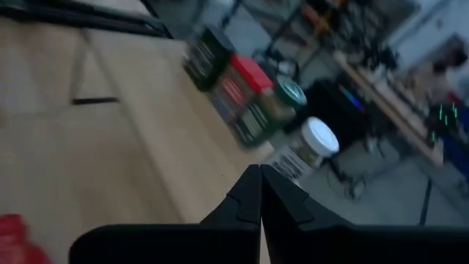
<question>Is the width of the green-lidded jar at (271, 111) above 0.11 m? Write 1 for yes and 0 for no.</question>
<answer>0</answer>
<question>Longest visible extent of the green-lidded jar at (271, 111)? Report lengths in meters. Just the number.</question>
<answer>0.109</answer>
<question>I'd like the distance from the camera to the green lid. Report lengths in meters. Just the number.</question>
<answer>0.289</answer>
